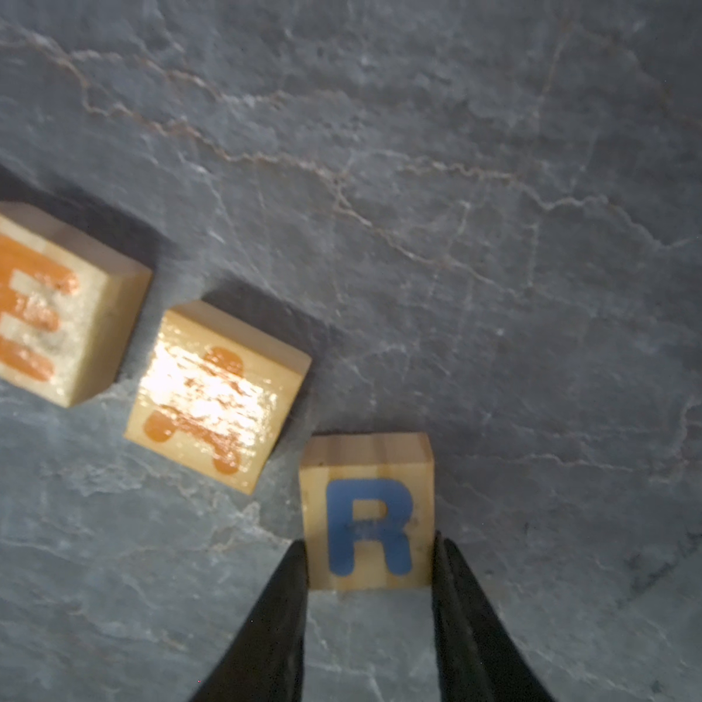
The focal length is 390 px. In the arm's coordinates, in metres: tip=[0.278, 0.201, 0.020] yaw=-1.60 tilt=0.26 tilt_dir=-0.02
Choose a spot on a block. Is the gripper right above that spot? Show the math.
Block: pixel (42, 300)
Going straight down, the gripper lands at: (367, 568)
Offset right in the picture ≈ -0.065 m
Offset up in the picture ≈ 0.060 m
Picture right, in the arm's axes = (cos(yaw), sin(yaw)) = (cos(-1.60), sin(-1.60)) = (-0.029, -1.000)
Picture up, in the arm's axes = (-sin(yaw), cos(yaw)) = (1.000, -0.029)
Move = offset right × picture right + offset up × picture up = -0.065 × (-0.029, -1.000) + 0.060 × (1.000, -0.029) = (0.062, 0.063) m
New position = tip + move = (0.278, 0.201) + (0.062, 0.063) = (0.340, 0.264) m
Distance to move = √(0.062² + 0.063²) = 0.088 m
Lined up (within 0.02 m)? 0.088 ≥ 0.02, so no
